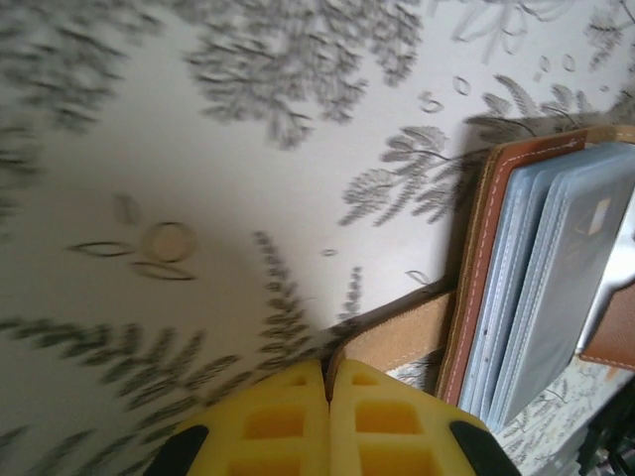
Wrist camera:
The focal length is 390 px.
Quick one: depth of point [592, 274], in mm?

About 136 millimetres.

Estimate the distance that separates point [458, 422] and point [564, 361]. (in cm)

About 11.9 centimetres.

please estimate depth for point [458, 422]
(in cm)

About 6.2 centimetres.

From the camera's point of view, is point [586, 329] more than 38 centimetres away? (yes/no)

No.

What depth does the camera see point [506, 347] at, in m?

About 0.117 metres.

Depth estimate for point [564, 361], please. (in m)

About 0.153 metres.

